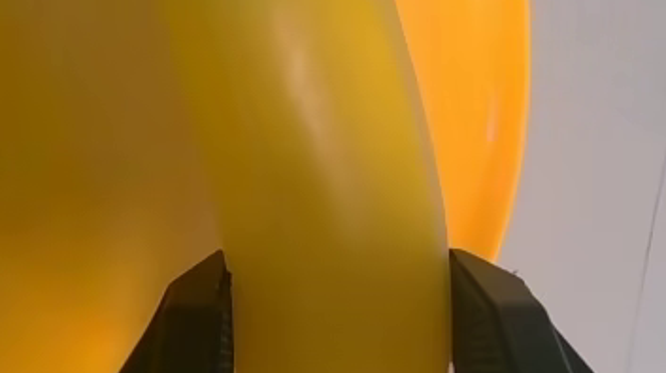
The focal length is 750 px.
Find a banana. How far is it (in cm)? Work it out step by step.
Position in the image: (317, 213)
Endpoints: (216, 194), (435, 173)
Span in pixels = sqrt((435 - 216)^2 + (194 - 173)^2) = 220 px
Physical span: about 3.3 cm
Distance from the camera = focal length * physical span / span in pixels = 750 * 3.3 / 220 = 11.2 cm
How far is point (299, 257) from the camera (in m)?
0.106
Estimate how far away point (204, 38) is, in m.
0.105
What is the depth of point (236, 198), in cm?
10.9
